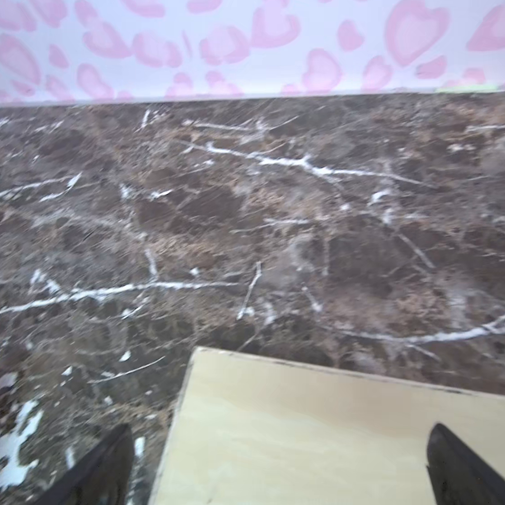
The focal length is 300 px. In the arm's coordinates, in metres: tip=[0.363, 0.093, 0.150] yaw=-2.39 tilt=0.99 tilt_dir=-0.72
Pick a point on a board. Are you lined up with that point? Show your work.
Board: at (363, 432)
Going straight down, the gripper lands at: (308, 417)
Offset right in the image ≈ 0.037 m
Offset up in the image ≈ -0.009 m
Image right, in the arm's axes = (cos(yaw), sin(yaw)) = (cos(-2.39), sin(-2.39)) = (-0.731, -0.683)
Image up, in the arm's axes = (-sin(yaw), cos(yaw)) = (0.683, -0.731)
Move = offset right · image right + offset up · image up = 0.037 · (-0.731, -0.683) + (-0.009) · (0.683, -0.731) = (-0.033, -0.019) m
Target = tip + move = (0.363, 0.093) + (-0.033, -0.019) = (0.330, 0.074) m
Length of the move = √((-0.033)² + (-0.019)²) = 0.038 m
Lined up (within 0.02 m)? 0.038 ≥ 0.02, so no
